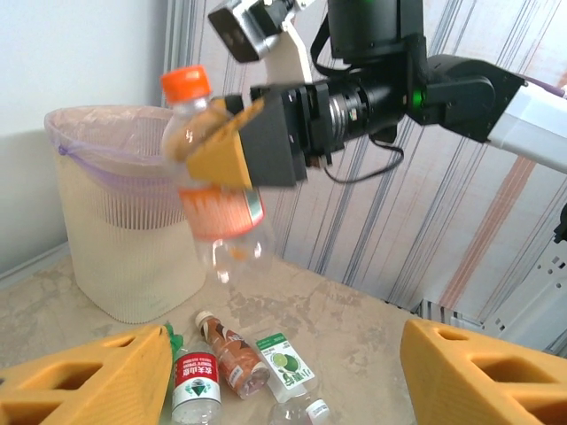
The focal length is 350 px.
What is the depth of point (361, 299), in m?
0.765
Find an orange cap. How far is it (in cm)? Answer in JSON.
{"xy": [186, 83], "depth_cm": 22.6}
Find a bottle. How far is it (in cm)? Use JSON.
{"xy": [243, 369], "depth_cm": 47.6}
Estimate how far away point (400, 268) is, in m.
0.807
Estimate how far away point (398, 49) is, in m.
0.268
